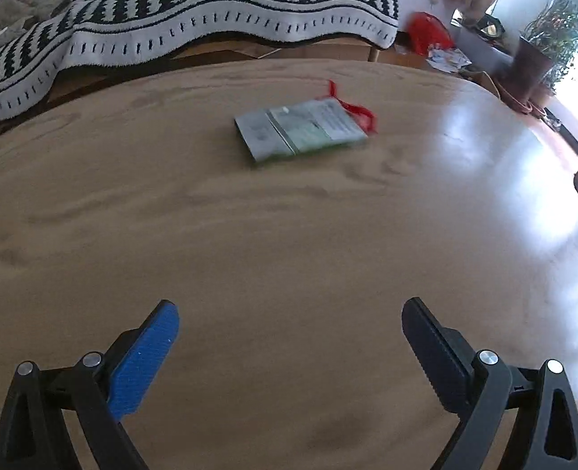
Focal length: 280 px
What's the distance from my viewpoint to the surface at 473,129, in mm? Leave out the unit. 299
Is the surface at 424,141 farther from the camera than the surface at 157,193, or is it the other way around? surface at 424,141
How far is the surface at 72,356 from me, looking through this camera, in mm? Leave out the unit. 119
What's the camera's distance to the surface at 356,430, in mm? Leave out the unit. 125
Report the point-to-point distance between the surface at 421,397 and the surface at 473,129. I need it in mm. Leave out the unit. 341
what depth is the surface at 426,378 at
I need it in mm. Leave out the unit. 143
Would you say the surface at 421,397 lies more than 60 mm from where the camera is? yep
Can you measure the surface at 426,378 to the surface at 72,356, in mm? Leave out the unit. 223
